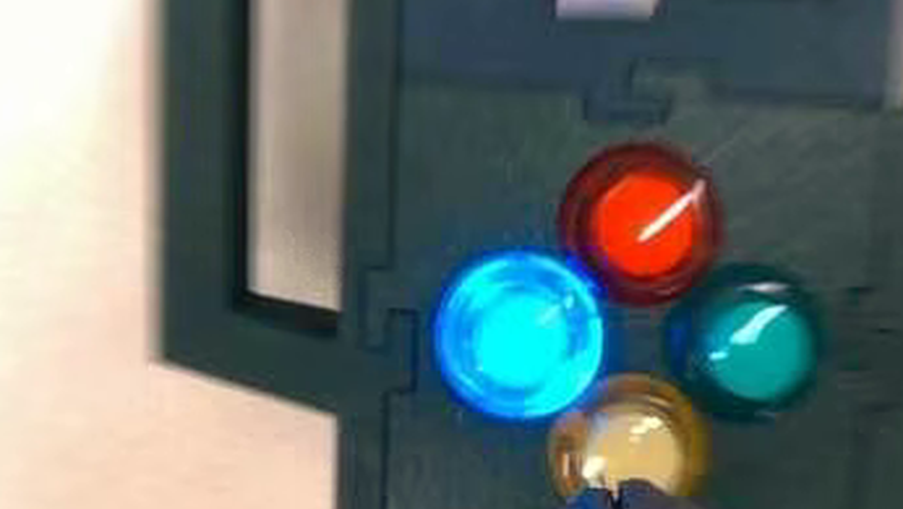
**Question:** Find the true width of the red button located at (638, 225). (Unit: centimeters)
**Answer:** 3.3 centimeters

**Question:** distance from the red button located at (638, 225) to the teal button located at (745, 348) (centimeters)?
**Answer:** 3.3 centimeters

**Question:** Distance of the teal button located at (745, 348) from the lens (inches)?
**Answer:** 9.1 inches

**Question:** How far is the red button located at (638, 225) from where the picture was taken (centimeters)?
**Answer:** 22.8 centimeters

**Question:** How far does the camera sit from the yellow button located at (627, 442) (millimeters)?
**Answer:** 232 millimeters

